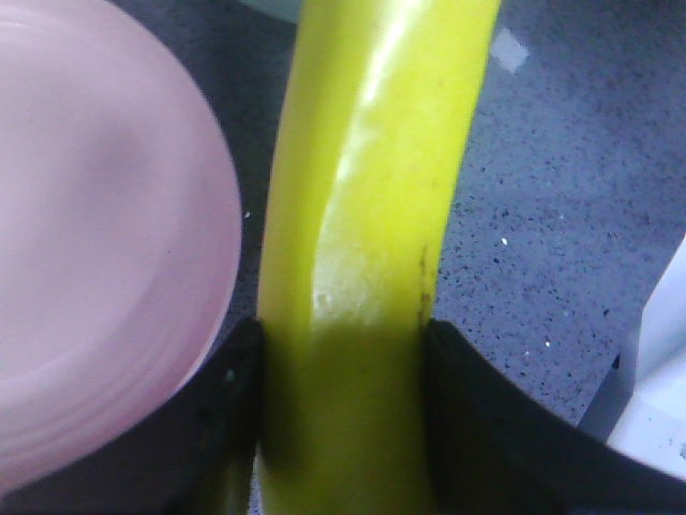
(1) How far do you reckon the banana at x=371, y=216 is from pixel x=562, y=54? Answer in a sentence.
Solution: The direct distance between the banana at x=371, y=216 and pixel x=562, y=54 works out to 0.241 m.
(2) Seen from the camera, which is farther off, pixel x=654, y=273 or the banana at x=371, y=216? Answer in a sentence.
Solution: Between pixel x=654, y=273 and the banana at x=371, y=216, the one lying at greater depth is pixel x=654, y=273.
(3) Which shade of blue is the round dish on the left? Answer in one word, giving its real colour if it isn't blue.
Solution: Pink
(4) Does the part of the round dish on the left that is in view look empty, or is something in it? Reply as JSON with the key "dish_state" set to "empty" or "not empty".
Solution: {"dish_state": "empty"}
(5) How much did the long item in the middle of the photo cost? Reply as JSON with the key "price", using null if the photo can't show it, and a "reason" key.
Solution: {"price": null, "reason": "The photo shows no price, so I can't tell what it cost."}
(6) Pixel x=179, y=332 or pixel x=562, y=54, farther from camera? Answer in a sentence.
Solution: Comparing how far pixel x=179, y=332 and pixel x=562, y=54 are from the camera, the farther is pixel x=562, y=54.
